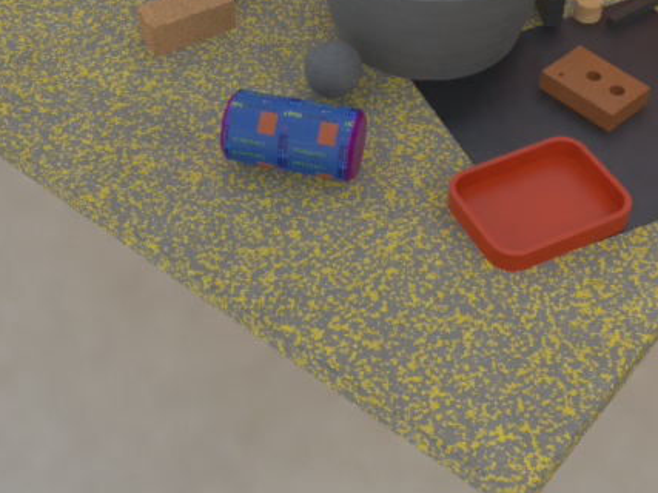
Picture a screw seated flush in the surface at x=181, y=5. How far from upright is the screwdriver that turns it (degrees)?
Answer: 0°.
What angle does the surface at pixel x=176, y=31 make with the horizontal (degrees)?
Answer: 90°.
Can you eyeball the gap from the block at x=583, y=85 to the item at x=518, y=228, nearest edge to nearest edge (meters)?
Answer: 0.049 metres.
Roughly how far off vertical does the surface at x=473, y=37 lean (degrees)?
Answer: 8°.
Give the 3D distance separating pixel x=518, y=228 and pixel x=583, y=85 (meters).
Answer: 0.183 metres.
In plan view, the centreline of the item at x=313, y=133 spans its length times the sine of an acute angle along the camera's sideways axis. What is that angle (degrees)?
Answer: 75°.
